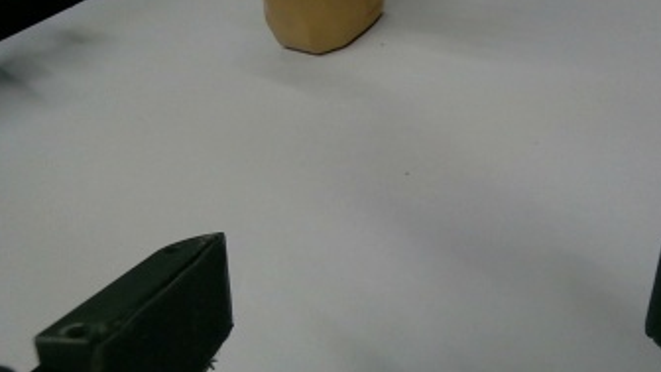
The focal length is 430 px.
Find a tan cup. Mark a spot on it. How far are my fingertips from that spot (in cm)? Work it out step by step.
Where the fingertips would meet: at (428, 239), depth ≈ 11.2 cm
Tan cup: at (321, 10), depth ≈ 27.1 cm
Forward = object depth − fingertip depth = 27.1 − 11.2 = 15.9 cm
Right of the fingertips ≈ -5.5 cm
Down from the fingertips ≈ -13.6 cm
Straight-line distance = √(forward² + right² + down²) = √(15.9² + (-5.5)² + (-13.6)²) = 21.6 cm
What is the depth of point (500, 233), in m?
0.17
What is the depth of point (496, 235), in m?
0.17
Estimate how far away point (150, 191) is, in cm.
23.6
